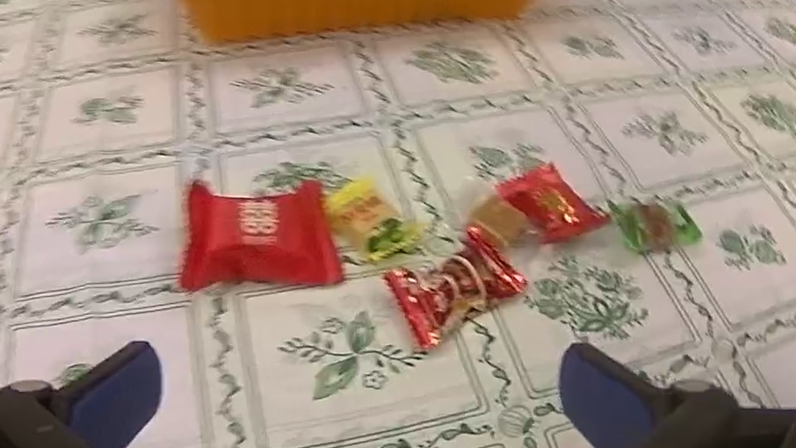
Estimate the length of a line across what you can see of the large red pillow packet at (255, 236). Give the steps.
Real span ≈ 6.1 cm
Edges: (186, 236), (332, 236)
Span in pixels = 332 - 186 = 146 px
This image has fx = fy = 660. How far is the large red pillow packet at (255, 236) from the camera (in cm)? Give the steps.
Depth = focal length × real span / span in pixels = 660 × 6.1 / 146 = 27.6 cm
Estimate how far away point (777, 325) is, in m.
0.249
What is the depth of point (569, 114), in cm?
34.9
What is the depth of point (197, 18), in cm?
37.0
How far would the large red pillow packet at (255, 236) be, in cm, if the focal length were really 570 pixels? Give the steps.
Depth = focal length × real span / span in pixels = 570 × 6.1 / 146 = 23.8 cm
